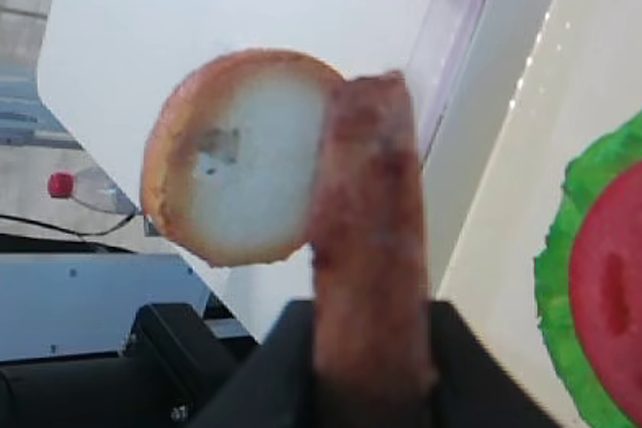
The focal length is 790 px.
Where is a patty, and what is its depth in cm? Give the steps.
Position in the image: (370, 231)
Edge pixels: (314, 339), (429, 338)
Size in the image = √((429 - 314)² + (339 - 338)²) = 115 px
Physical size ≈ 1.3 cm
Distance = focal length × physical size / size in the image = 790 × 1.3 / 115 = 8.9 cm
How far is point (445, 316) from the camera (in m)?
0.111
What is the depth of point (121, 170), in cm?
53.9
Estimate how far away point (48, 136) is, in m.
1.226
